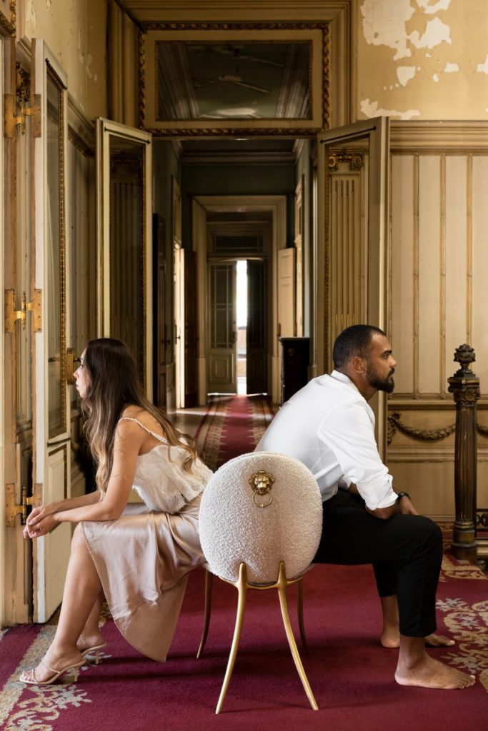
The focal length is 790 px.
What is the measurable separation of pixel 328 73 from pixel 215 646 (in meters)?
3.78

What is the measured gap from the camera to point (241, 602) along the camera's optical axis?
2.59 m

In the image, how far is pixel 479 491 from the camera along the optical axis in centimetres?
536

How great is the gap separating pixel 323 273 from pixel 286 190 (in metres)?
7.50

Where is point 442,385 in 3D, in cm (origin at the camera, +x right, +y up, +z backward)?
(136, -14, -541)

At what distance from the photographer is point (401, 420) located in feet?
17.7

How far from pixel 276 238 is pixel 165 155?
3.07 meters

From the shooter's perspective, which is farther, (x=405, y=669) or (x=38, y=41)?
(x=38, y=41)

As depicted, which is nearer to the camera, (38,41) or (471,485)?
(38,41)

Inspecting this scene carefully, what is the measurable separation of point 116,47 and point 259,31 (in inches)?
37.3

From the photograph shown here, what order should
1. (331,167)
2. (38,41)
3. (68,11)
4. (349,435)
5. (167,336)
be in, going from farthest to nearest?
(167,336)
(331,167)
(68,11)
(38,41)
(349,435)

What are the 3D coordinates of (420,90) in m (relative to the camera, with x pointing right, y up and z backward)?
(1.18, 1.84, -5.29)

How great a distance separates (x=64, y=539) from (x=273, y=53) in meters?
3.48

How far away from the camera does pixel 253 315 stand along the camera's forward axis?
14859 mm

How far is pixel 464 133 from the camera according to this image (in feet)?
17.4

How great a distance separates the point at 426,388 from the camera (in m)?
5.41

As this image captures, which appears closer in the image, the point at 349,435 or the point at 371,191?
the point at 349,435

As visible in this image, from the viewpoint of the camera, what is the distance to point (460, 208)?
538 cm

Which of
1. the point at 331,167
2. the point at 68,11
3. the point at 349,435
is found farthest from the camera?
the point at 331,167

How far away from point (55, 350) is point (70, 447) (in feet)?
1.74

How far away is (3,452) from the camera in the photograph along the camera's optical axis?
3.38 metres

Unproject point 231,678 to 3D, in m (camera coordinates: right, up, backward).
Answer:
(-0.05, -1.11, -2.79)

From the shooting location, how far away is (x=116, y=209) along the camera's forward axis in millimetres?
5008
